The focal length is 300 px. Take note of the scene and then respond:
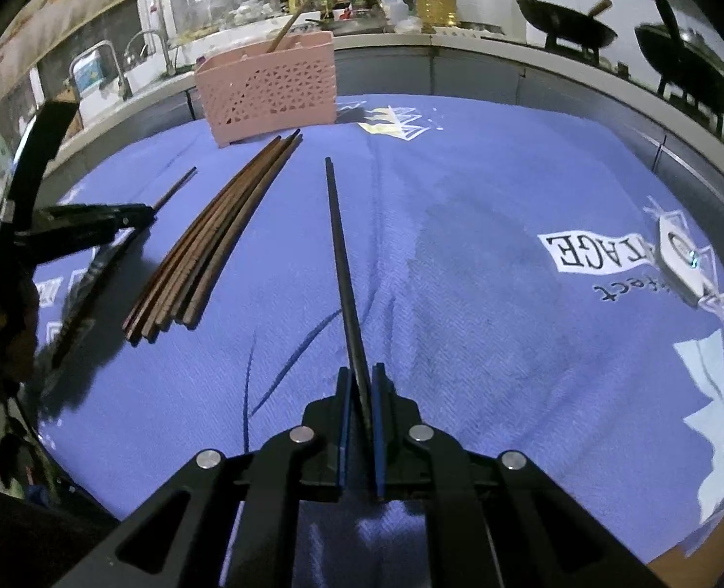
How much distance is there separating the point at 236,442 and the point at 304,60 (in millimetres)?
342

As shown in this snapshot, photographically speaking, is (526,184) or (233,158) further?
(233,158)

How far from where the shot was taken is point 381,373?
11.2 cm

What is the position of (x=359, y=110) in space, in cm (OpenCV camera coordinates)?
(-0.3, -25.5, 35.9)

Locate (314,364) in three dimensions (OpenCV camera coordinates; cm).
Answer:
(-2.1, 3.2, 13.3)

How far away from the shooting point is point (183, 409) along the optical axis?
0.121m

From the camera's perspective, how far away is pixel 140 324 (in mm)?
149

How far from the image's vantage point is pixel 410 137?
0.894ft

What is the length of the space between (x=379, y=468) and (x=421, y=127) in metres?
0.329

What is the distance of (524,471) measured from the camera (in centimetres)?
5.9

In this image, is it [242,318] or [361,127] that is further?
[361,127]

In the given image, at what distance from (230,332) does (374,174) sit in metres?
0.160

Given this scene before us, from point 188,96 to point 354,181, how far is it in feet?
2.436

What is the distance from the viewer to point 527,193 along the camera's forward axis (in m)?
0.204

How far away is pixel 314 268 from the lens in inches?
6.56

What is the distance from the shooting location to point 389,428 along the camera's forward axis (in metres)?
0.083

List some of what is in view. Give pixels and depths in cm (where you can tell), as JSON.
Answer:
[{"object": "white tag", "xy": [679, 253]}, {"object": "basket", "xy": [270, 88], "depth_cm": 26.3}, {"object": "black chopstick", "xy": [339, 234], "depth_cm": 17.9}]
